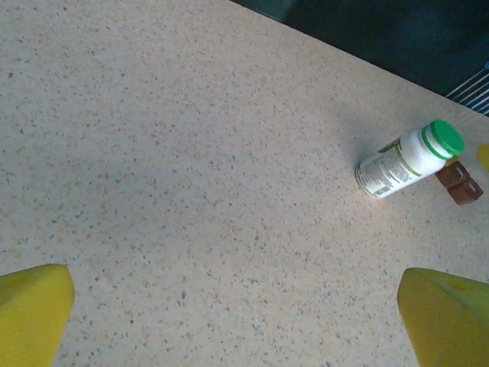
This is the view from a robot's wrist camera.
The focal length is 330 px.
Ignore everything else; how wide is the white bottle? Round it.
Answer:
2 inches
